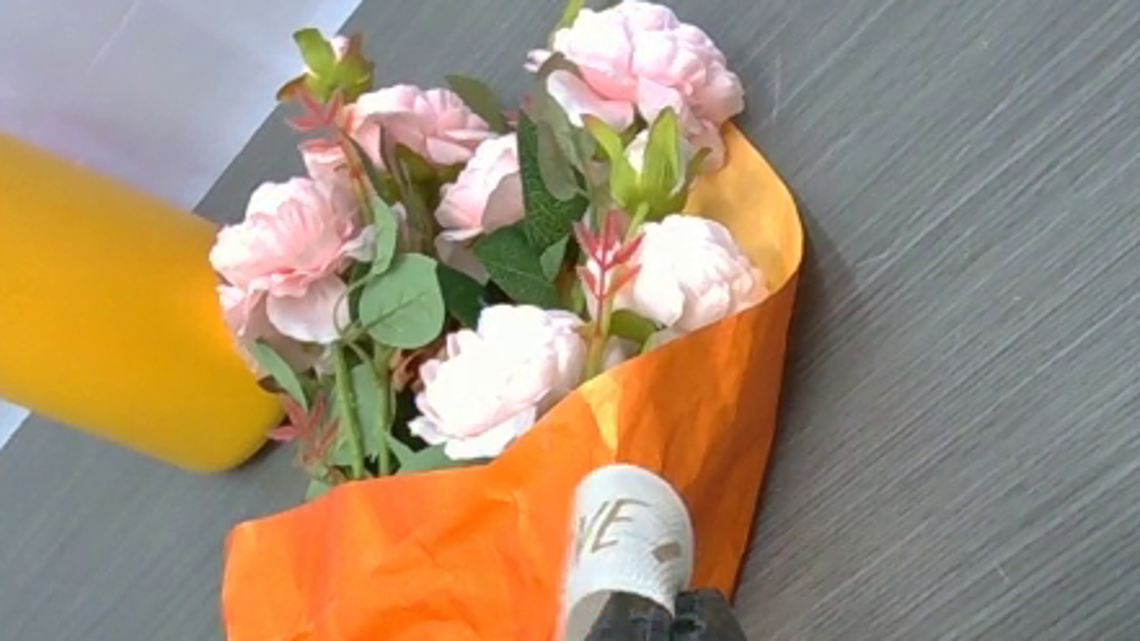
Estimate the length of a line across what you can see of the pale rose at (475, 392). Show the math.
Real size ~ 6.0 cm
Edge pixels: (424, 438), (568, 312)
Size in the image = sqrt((568 - 424)**2 + (438 - 312)**2) = 191 px
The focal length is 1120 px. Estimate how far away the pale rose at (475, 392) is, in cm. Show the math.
Distance = focal length * real size / size in the image = 1120 * 6.0 / 191 = 35.2 cm
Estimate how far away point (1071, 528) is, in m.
0.29
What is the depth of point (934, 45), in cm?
36.7
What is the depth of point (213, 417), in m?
0.53
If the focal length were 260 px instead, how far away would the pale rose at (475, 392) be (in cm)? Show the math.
Distance = focal length * real size / size in the image = 260 * 6.0 / 191 = 8.2 cm
